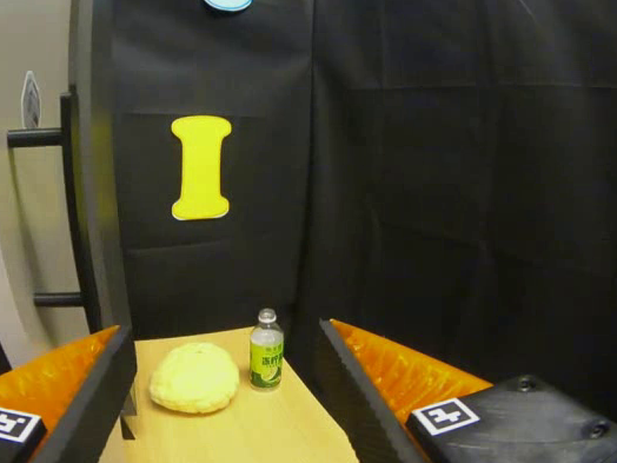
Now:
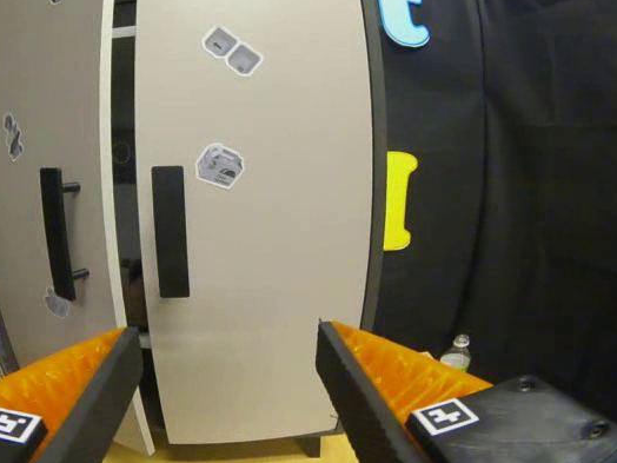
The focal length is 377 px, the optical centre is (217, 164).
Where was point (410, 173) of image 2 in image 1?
[223, 139]
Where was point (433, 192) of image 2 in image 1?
[253, 158]
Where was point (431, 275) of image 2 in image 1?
[259, 244]
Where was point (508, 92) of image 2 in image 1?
[336, 57]
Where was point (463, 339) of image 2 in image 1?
[266, 310]
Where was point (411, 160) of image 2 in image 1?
[224, 125]
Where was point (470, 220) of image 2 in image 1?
[297, 187]
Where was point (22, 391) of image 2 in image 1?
on the gripper
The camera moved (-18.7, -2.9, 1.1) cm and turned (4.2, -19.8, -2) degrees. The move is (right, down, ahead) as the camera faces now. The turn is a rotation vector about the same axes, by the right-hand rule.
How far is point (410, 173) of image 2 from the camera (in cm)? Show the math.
In image 1: (223, 139)
Lens distortion: too large to triangulate
Depth ≈ 106.9 cm
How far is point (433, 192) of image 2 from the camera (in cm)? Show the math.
In image 1: (253, 158)
Lens distortion: too large to triangulate
Depth ≈ 107.1 cm
